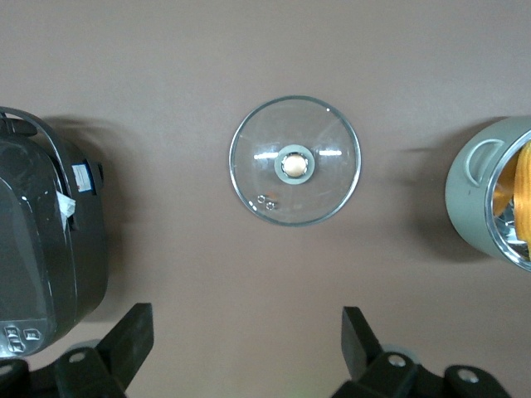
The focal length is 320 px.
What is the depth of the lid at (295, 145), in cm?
59.1
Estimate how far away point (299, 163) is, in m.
0.54
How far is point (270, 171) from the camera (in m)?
0.60
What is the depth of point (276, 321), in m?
0.65
